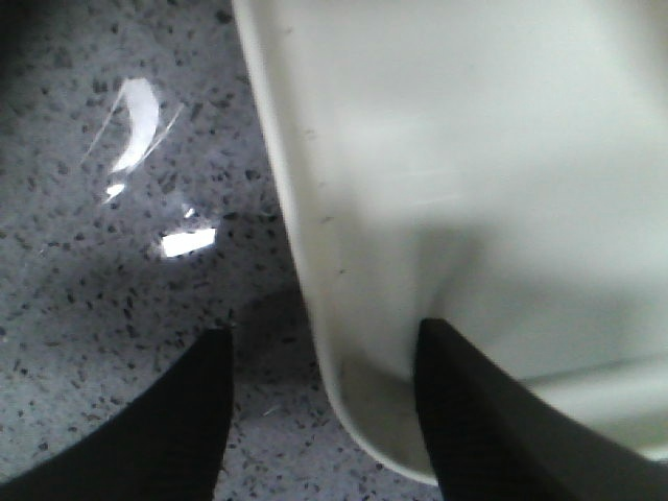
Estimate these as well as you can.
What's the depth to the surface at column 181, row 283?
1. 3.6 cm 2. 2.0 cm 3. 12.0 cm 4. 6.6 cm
3
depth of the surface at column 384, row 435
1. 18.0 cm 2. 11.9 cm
2
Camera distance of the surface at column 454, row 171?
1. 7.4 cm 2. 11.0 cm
2
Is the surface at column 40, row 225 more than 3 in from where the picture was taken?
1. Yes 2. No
1
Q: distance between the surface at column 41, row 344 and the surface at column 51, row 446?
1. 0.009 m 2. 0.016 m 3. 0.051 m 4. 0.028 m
4
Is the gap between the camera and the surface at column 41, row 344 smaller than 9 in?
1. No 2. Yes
2
